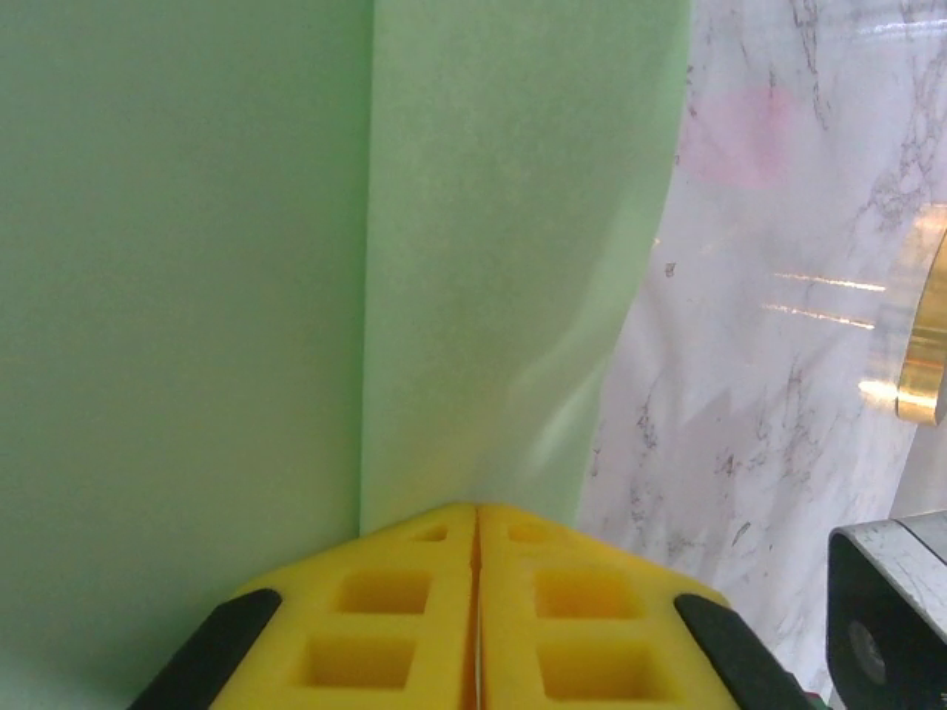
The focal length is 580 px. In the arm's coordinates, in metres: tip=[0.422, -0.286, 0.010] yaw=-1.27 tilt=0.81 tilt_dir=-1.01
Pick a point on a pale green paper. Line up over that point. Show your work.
Pale green paper: pixel (524, 117)
Going straight down, the gripper lands at: (472, 529)
Gap right in the picture ≈ 0.003 m
Gap up in the picture ≈ 0.064 m
Picture right, in the arm's axes = (cos(yaw), sin(yaw)) = (cos(-1.27), sin(-1.27)) = (0.296, -0.955)
Picture up, in the arm's axes = (-sin(yaw), cos(yaw)) = (0.955, 0.296)
Move = gap right · picture right + gap up · picture up = 0.003 · (0.296, -0.955) + 0.064 · (0.955, 0.296) = (0.062, 0.016) m
Target = tip + move = (0.422, -0.286) + (0.062, 0.016) = (0.484, -0.270) m
Length of the move = √(0.062² + 0.016²) = 0.064 m
Lined up before the move (within 0.02 m)? 0.064 ≥ 0.02, so no
